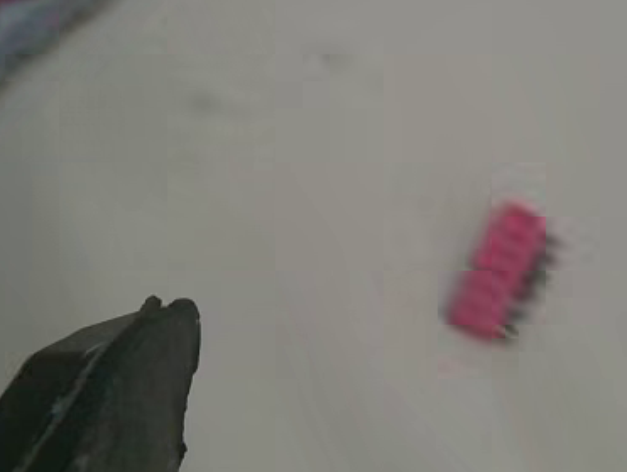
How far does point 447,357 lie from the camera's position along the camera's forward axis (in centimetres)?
20.2

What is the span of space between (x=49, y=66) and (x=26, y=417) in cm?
24.4

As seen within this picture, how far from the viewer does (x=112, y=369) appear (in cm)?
7.2

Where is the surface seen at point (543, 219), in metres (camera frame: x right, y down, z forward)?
(0.079, -0.006, 0.223)

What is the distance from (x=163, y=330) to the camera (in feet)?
0.29

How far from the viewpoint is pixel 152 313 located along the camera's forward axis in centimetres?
8.8

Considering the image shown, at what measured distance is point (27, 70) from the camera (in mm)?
277

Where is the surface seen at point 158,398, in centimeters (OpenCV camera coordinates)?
(-1.9, 2.0, 8.4)

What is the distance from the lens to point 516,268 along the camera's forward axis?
213 millimetres

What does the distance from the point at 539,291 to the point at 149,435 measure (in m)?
0.16

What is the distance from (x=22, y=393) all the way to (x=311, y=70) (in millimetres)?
217

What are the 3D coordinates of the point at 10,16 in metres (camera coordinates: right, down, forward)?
(-0.115, -0.084, 0.266)

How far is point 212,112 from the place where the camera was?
0.26 metres

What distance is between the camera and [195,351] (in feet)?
0.34

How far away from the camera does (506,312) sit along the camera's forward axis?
20.8cm
